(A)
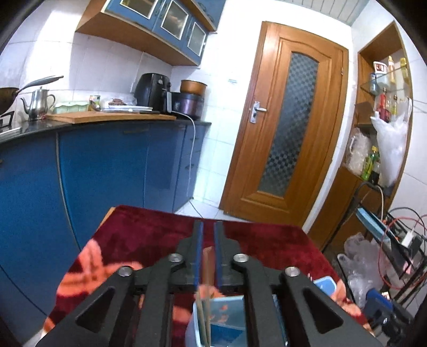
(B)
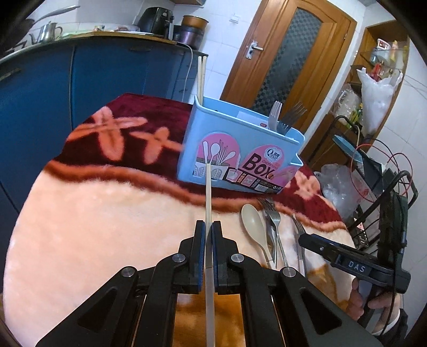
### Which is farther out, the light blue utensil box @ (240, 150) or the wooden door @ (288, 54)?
I'd go with the wooden door.

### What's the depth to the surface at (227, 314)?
It's roughly 116 mm from the lens.

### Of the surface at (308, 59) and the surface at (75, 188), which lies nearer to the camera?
The surface at (75, 188) is closer.

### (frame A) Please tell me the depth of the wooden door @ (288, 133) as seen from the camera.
I'd estimate 1177 mm.

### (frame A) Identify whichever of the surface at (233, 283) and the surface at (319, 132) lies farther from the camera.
That's the surface at (319, 132).

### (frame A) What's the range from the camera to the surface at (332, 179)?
About 1117 mm from the camera.

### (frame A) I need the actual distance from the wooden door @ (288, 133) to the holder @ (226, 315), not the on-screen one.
Estimated: 1317 mm.

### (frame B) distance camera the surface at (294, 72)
About 1024 mm.

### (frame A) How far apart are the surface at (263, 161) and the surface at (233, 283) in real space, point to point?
Somewhere around 1322 mm.

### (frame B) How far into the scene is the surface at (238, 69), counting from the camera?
Estimated at 1123 mm.

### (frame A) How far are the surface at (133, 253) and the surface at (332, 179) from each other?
I get 1468 mm.

